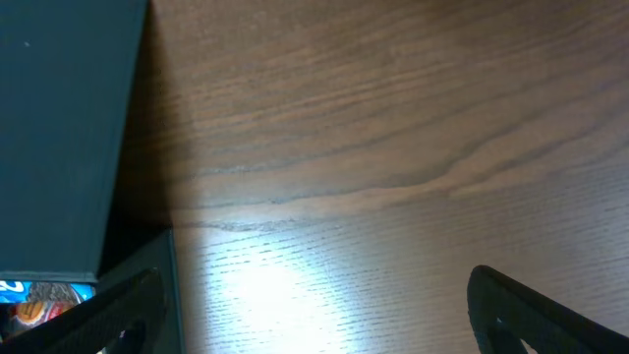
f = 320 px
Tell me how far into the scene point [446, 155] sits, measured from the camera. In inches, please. 8.6
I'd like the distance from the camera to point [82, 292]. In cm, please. 20.7
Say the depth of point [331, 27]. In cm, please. 20.6
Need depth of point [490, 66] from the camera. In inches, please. 8.1
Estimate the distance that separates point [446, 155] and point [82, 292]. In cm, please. 26.0
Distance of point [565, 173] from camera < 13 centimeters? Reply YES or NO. NO
